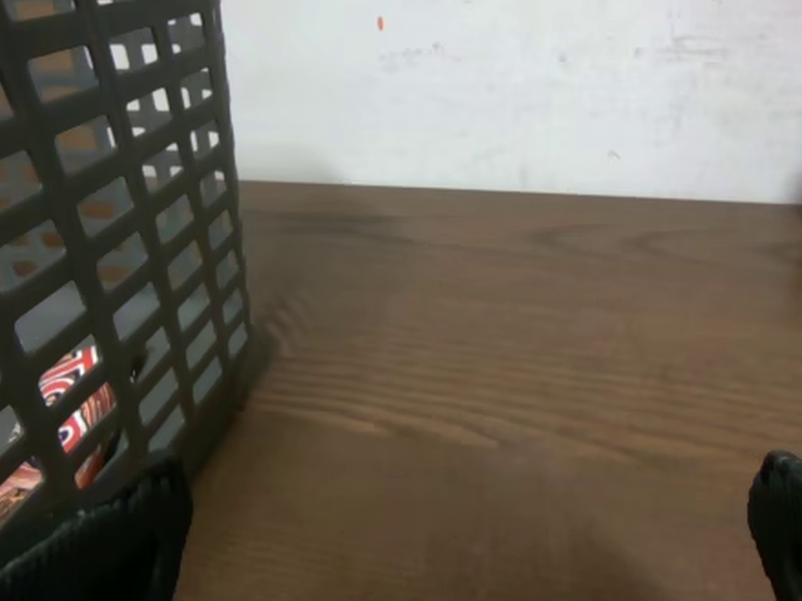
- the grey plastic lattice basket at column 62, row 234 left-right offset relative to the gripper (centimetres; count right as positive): -12.7
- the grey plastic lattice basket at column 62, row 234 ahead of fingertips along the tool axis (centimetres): 10.2
